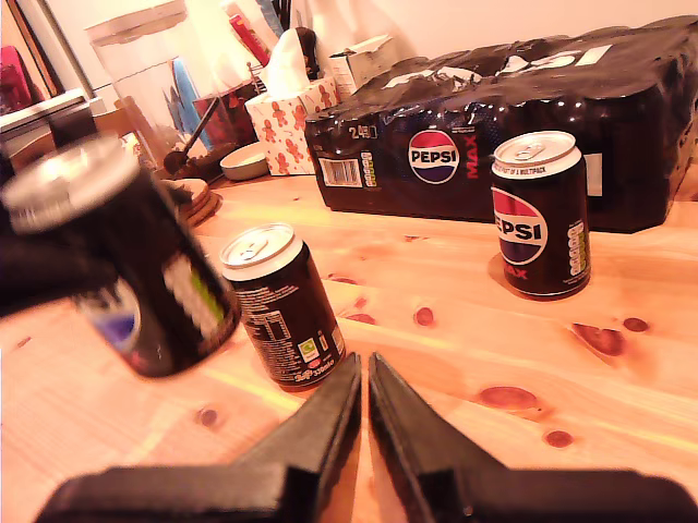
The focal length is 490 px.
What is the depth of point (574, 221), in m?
0.350
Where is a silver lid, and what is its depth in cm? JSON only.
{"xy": [263, 242], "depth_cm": 34.5}
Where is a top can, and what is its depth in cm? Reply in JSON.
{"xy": [534, 155], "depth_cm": 34.4}
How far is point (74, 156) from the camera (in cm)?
22.0
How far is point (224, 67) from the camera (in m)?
0.971
